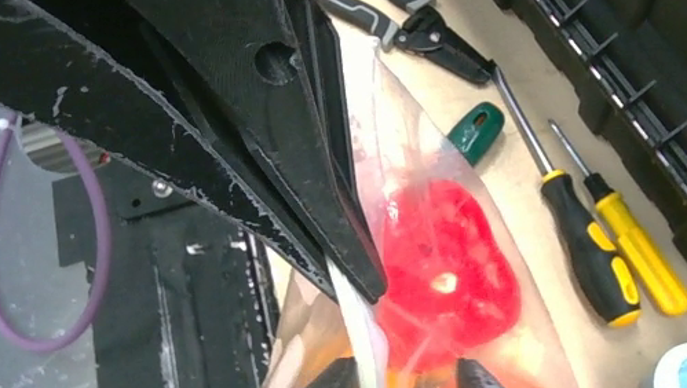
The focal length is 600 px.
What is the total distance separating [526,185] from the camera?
15.06 inches

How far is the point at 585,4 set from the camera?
0.29m

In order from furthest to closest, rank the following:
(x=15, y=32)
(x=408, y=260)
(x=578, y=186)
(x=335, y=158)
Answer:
(x=578, y=186) → (x=408, y=260) → (x=335, y=158) → (x=15, y=32)

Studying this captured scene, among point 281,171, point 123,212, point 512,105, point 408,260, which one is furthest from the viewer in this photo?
point 123,212

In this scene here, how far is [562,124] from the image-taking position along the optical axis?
392mm

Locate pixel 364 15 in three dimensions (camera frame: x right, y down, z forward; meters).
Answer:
(0.016, -0.131, 0.448)

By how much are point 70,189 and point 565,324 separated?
13.81 inches

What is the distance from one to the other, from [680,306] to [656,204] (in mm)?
69

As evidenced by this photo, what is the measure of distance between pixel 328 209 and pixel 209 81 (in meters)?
0.04

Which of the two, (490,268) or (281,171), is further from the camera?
(490,268)

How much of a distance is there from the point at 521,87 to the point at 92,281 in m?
0.32

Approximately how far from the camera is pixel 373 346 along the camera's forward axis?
14.9 cm

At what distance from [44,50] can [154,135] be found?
0.086ft

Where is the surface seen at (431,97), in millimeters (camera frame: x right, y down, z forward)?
(63, -68, 422)

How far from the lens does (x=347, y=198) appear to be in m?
0.15

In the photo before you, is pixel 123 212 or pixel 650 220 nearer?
pixel 650 220

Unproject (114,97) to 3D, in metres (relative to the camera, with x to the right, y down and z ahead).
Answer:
(-0.039, -0.017, 0.109)

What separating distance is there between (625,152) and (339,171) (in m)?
0.27

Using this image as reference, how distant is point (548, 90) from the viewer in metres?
0.40

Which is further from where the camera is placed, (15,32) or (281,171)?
(281,171)

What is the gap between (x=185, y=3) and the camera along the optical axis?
0.320 feet

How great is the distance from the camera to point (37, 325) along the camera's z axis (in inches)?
16.38

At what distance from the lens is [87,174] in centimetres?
44.9
